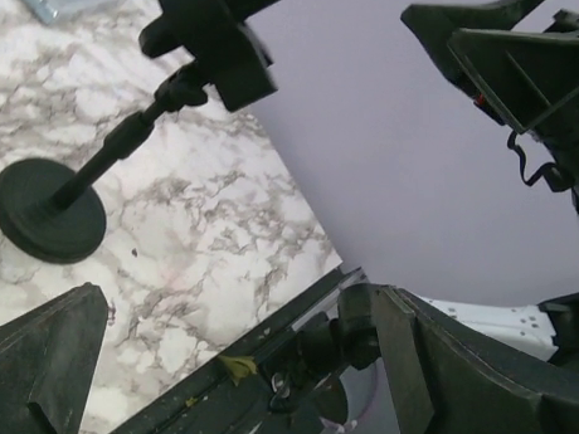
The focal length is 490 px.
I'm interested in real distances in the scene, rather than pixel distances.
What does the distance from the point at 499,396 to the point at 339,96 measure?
86.3cm

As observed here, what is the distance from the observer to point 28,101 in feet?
1.666

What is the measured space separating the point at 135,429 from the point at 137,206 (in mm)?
248

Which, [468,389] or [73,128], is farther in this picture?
[73,128]

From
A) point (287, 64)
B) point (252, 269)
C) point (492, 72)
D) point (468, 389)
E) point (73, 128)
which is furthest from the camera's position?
point (287, 64)

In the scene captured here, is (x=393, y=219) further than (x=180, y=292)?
Yes

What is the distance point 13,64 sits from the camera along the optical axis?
51.6 centimetres

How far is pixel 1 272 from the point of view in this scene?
1.282 ft

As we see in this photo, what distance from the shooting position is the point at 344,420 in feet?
2.144

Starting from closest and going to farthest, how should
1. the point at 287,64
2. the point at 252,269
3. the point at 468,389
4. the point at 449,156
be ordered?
the point at 468,389, the point at 252,269, the point at 449,156, the point at 287,64

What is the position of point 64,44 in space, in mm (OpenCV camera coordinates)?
(-279, -214, 602)

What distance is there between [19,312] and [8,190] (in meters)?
0.112

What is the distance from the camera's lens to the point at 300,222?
85.8 cm

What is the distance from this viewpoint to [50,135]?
51.0 centimetres

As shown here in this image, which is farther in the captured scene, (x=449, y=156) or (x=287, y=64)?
(x=287, y=64)

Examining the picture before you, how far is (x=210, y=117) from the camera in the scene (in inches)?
31.50

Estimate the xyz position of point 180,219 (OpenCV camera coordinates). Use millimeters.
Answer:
(-136, 3, 608)

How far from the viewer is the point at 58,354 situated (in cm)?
11.3

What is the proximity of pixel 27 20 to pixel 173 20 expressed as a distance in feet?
1.182

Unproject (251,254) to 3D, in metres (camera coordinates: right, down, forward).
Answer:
(-0.054, 0.053, 0.691)

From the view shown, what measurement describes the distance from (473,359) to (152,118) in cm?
34.0

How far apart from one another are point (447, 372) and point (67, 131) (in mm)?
527

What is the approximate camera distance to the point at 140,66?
71.2 centimetres
